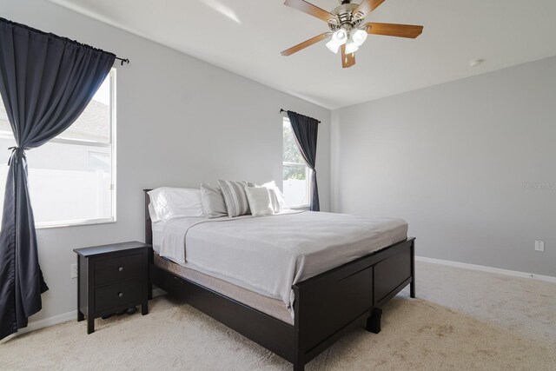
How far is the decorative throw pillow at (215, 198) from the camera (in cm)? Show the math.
Edges: (213, 184), (213, 217)
Actual size: about 33.1 cm
Size in the image = 217 - 184 = 33 px
Focal length: about 280 px
Distance = focal length * actual size / size in the image = 280 * 33.1 / 33 = 280.8 cm
